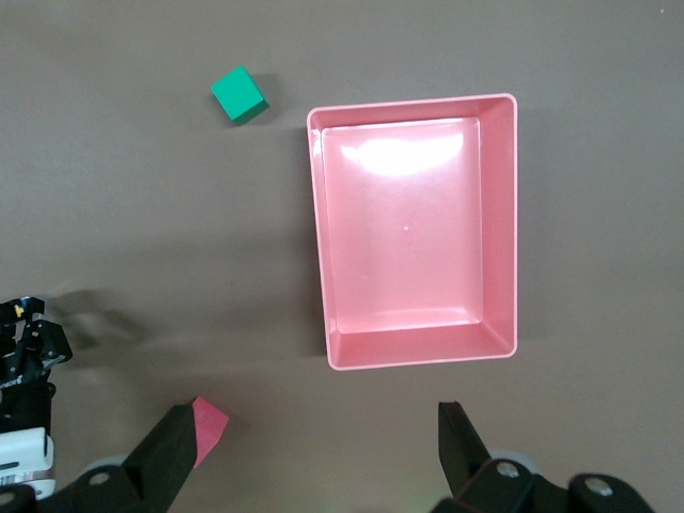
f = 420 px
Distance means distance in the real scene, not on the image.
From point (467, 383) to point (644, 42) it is 532 mm.
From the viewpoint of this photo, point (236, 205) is 584 mm away.
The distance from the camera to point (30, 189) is 577 mm.
